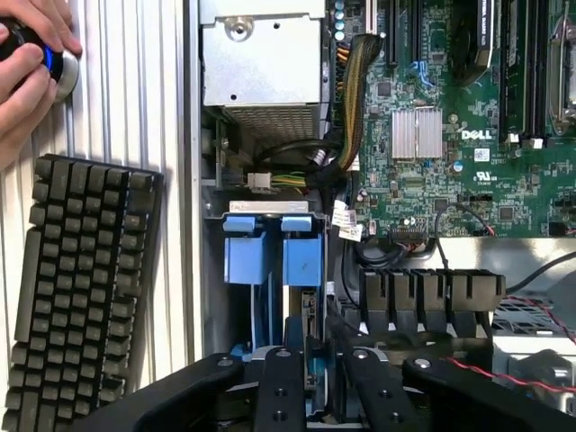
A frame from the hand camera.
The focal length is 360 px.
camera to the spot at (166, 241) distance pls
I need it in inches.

14.7 in

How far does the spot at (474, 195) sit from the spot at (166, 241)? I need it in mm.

306 mm

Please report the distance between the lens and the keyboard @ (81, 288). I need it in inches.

13.9 in

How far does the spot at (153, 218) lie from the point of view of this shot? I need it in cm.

35.7 cm

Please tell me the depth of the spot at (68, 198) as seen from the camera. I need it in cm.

34.4 cm

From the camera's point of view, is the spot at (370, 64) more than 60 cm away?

nope

